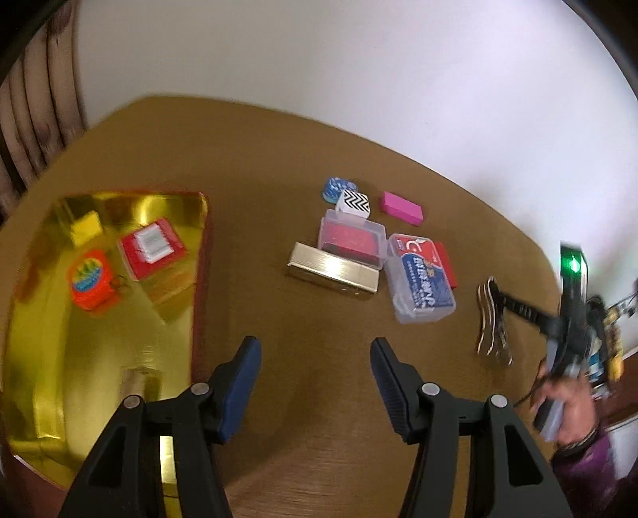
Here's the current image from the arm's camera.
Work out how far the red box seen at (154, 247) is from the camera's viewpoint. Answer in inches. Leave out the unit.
6.2

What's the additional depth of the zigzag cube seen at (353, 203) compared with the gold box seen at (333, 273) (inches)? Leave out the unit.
1.7

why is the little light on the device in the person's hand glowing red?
it isn't red, the light on that device is glowing green.

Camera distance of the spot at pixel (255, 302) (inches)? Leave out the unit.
9.3

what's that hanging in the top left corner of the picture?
it looks like a brownish curtain hanging in folds.

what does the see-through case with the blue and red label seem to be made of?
it looks like it's made of clear plastic.

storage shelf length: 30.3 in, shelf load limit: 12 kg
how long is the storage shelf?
the storage shelf is 30.3 in long.

